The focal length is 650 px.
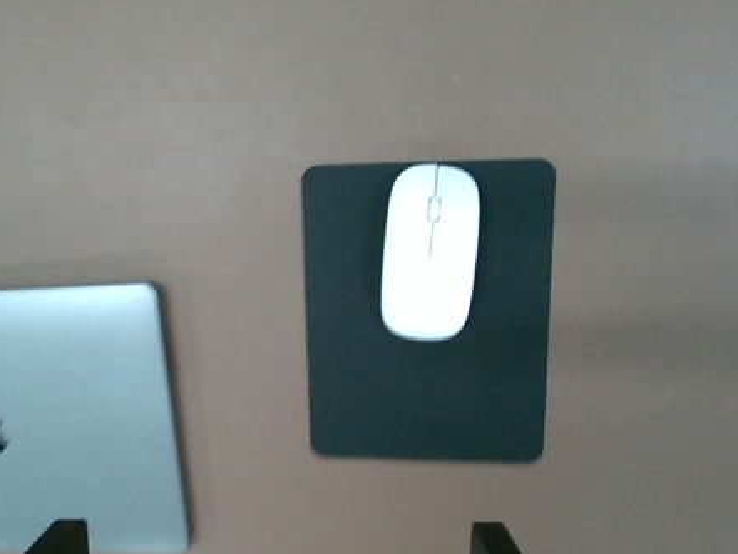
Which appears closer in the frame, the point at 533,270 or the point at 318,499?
the point at 533,270

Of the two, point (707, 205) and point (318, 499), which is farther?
point (318, 499)

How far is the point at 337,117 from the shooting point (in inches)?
16.90

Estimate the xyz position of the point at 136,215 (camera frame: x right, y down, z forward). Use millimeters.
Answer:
(-164, -44, 447)

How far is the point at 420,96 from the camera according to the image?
42.4 cm

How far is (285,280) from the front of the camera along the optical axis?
1.473 ft

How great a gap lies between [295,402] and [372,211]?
14.7 cm

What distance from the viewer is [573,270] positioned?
437 mm

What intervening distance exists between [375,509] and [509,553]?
0.361 meters

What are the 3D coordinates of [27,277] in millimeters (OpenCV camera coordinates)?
(-251, 0, 459)

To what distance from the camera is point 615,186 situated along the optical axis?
42.7cm

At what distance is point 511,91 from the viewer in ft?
1.381

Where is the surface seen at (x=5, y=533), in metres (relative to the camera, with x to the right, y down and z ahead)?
(-0.293, 0.207, 0.490)

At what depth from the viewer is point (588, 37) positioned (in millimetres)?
413

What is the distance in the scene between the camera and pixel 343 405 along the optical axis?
46.2 cm

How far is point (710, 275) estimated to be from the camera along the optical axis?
433 millimetres

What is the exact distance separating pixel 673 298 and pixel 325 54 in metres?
0.276

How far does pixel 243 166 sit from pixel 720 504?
403 mm

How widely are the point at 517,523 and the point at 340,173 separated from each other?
0.917ft

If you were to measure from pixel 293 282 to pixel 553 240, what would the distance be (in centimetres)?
17.5
